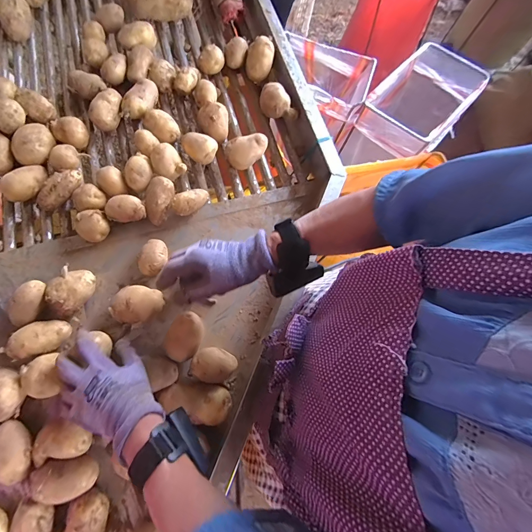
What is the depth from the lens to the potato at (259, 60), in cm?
64.8
